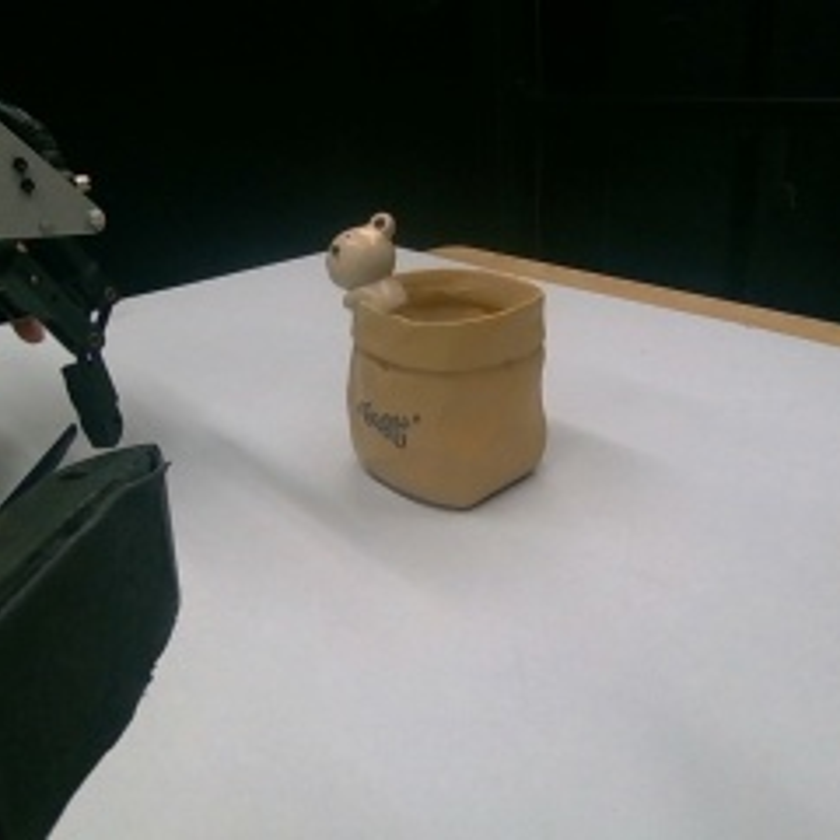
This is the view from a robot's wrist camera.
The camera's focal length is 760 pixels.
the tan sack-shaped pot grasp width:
7.8cm
